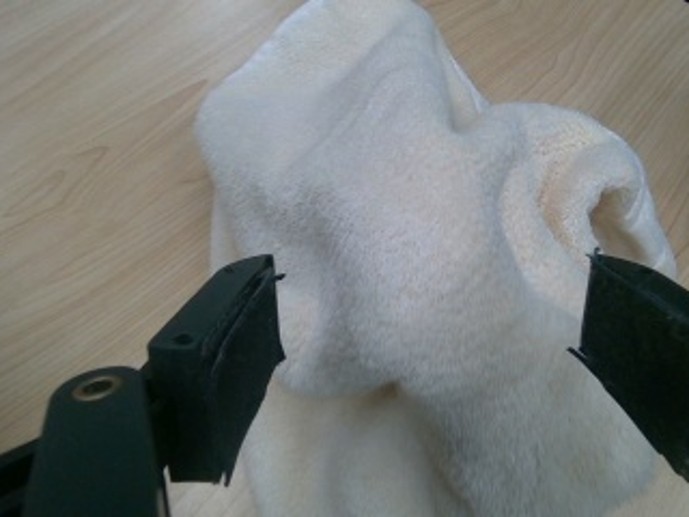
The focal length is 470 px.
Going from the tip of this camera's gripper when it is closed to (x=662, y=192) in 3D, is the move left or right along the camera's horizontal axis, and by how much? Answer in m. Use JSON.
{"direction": "right", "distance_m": 0.172}

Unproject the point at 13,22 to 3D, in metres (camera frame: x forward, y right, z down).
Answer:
(0.311, -0.209, -0.150)

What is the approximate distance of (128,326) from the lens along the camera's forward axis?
0.23 m

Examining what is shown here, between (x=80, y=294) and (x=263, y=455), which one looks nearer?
(x=263, y=455)

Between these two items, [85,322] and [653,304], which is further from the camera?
[85,322]

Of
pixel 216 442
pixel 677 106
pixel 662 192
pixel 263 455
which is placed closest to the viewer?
pixel 216 442

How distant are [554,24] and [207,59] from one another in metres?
0.24

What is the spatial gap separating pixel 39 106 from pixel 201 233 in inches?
5.16

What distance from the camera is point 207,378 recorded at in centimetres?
6.9

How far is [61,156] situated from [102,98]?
1.75 inches

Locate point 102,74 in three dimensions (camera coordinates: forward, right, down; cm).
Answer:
(29.4, -14.7, -11.3)

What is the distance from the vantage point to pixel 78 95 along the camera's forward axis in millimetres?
287

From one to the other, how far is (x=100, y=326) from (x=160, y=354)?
0.606 feet

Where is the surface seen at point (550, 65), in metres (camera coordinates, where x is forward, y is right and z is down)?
(0.307, 0.141, -0.132)

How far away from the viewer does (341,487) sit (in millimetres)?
192

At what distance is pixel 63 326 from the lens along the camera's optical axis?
228 mm

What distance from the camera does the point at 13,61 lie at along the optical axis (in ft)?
0.97

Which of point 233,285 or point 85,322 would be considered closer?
point 233,285

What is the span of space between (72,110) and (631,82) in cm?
35.6

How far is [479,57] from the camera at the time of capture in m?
0.31

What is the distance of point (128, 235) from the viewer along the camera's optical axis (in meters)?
0.25

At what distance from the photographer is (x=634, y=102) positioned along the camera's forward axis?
0.29 m

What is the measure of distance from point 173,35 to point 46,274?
0.17 meters

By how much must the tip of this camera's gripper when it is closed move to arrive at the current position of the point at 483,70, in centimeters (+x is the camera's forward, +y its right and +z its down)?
(19.2, 7.4, -13.2)

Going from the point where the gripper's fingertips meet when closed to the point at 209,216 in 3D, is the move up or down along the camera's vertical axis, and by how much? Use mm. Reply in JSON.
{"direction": "up", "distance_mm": 29}

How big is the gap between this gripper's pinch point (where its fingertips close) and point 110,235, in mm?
196

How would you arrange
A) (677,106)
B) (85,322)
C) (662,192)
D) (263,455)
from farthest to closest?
1. (677,106)
2. (662,192)
3. (85,322)
4. (263,455)
